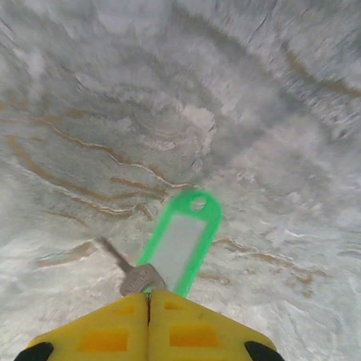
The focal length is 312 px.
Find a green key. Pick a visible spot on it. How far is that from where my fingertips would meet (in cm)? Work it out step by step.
Where the fingertips would meet: pixel (148, 308), depth: about 9.3 cm
Green key: pixel (179, 239), depth: about 12.4 cm
Ahead = object depth - fingertip depth = 12.4 - 9.3 = 3.1 cm
Right of the fingertips: about 1.3 cm
Down from the fingertips: about -1.6 cm
Total distance = sqrt(ahead^2 + right^2 + down^2) = sqrt(3.1^2 + 1.3^2 + (-1.6)^2) = 3.7 cm
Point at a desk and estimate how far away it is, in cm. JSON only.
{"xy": [10, 119], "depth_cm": 10.9}
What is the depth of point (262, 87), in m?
0.114
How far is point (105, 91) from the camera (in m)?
0.110
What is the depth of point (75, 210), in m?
0.119
